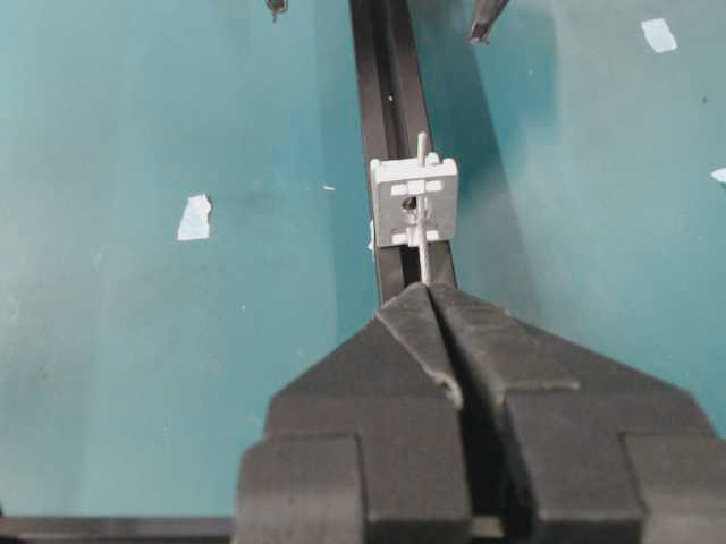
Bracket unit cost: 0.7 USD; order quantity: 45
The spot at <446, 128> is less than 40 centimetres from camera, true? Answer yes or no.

Yes.

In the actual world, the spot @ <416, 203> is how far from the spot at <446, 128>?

Approximately 9.3 centimetres.

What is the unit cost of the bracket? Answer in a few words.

0.7 USD

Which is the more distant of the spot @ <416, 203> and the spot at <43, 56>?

The spot at <43, 56>.

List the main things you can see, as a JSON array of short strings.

["dark gripper fingers", "pale square bracket", "thin pale rod", "dark grooved rail", "pale scraps of tape or paper", "blue-green surface"]

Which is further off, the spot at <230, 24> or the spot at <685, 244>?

The spot at <230, 24>.

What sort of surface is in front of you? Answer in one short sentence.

It is a flat blue-green surface with a few scraps of tape or paper on it.

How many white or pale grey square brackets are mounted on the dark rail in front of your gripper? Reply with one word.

One

